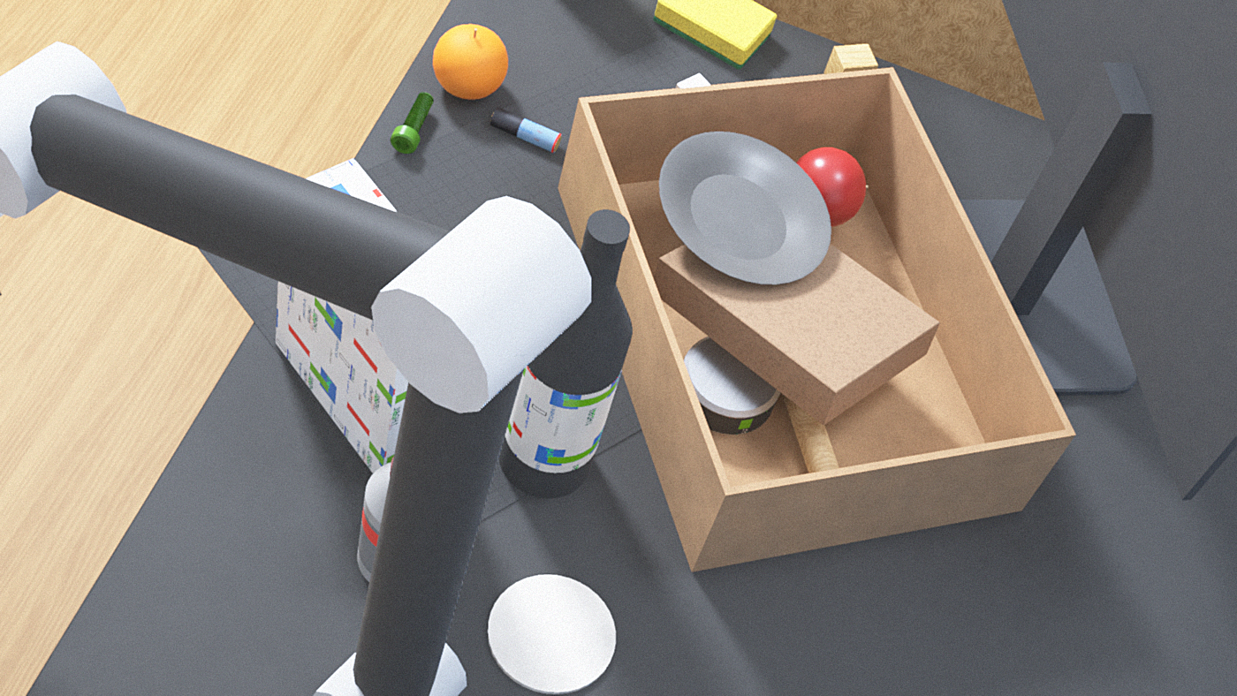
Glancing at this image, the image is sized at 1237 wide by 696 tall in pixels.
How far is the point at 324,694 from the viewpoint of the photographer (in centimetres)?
119.3

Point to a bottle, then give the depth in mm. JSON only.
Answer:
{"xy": [572, 378], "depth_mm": 1306}

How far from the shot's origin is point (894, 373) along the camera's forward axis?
1.496 m

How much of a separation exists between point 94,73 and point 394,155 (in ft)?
1.980

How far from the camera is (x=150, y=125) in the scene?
0.977 metres

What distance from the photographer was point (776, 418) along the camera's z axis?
5.006 feet

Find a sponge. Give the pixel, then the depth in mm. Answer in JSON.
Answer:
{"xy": [718, 26], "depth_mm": 1753}

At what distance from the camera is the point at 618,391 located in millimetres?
1516

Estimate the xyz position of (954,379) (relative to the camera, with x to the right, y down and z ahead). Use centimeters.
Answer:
(29.6, 2.8, 158.5)

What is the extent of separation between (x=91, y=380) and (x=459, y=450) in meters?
1.636

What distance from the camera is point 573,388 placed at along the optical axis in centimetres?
131.6

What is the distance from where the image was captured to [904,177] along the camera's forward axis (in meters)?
1.625

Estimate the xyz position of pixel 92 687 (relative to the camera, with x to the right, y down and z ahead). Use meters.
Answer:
(-0.376, 0.243, 1.286)

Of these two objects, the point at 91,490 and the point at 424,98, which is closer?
the point at 424,98

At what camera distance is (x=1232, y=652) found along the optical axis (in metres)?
1.476

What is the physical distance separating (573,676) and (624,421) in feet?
0.784

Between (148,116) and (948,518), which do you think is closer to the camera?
(948,518)

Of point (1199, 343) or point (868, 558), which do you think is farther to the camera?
point (868, 558)

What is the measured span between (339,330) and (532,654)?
0.285 metres
